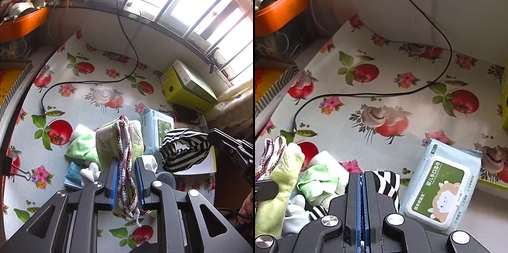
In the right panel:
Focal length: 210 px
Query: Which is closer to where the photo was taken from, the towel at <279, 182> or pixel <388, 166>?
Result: The towel at <279, 182> is nearer.
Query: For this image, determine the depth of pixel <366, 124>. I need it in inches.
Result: Close to 16.4 inches.
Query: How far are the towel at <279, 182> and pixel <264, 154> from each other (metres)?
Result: I'd say 0.032 metres.
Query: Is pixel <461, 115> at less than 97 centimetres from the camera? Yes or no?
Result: Yes
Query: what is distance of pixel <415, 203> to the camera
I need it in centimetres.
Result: Its depth is about 25.5 centimetres.
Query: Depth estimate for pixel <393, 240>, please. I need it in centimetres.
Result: It's about 7.2 centimetres away.
